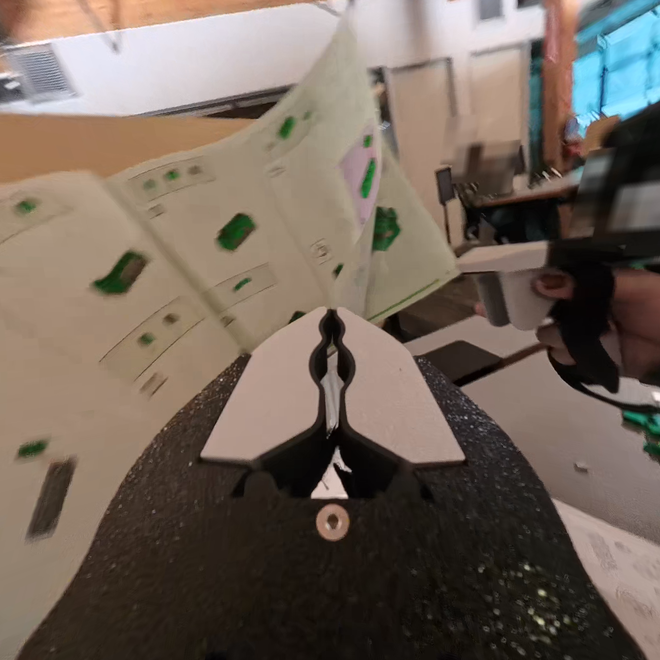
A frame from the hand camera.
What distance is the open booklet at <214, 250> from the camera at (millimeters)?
Approximately 196 millimeters.
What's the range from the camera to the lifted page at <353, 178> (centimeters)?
It's about 20.5 centimeters away.
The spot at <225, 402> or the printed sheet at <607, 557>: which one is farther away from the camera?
The printed sheet at <607, 557> is the more distant one.
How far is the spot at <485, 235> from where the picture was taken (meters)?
Maybe 2.563 meters.
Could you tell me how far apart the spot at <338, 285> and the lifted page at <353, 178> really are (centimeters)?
It comes to 9.3 centimeters.
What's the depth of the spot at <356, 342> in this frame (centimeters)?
Close to 10.2 centimeters.
